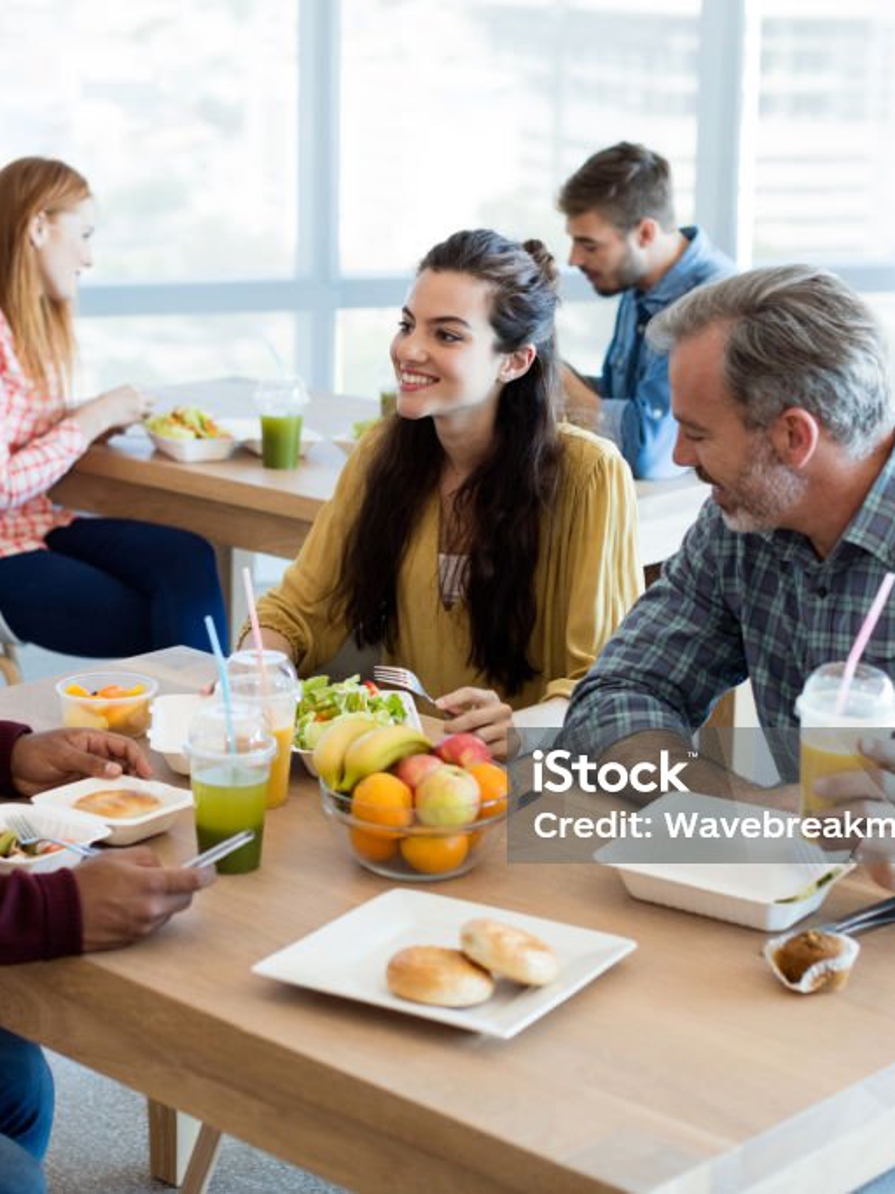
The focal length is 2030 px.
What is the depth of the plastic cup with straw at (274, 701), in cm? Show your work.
Edge pixels: (244, 568), (274, 808)
Physical span ≈ 23.3 cm
Span in the image = √((274 − 244)² + (808 − 568)²) = 242 px
Depth = focal length × physical span ÷ span in the image = 2030 × 23.3 ÷ 242 = 195.5 cm
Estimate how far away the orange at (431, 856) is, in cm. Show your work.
Edge pixels: (400, 851), (470, 851)
Physical span ≈ 6.0 cm
Span in the image = 470 − 400 = 70 px
Depth = focal length × physical span ÷ span in the image = 2030 × 6.0 ÷ 70 = 174.0 cm
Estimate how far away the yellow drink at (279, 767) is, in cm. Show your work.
Edge pixels: (283, 726), (278, 807)
Physical span ≈ 7.8 cm
Span in the image = √((283 − 278)² + (807 − 726)²) = 81 px
Depth = focal length × physical span ÷ span in the image = 2030 × 7.8 ÷ 81 = 195.5 cm
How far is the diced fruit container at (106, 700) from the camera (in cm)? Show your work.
Edge pixels: (55, 690), (151, 708)
Physical span ≈ 10.3 cm
Span in the image = √((151 − 55)² + (708 − 690)²) = 98 px
Depth = focal length × physical span ÷ span in the image = 2030 × 10.3 ÷ 98 = 213.4 cm
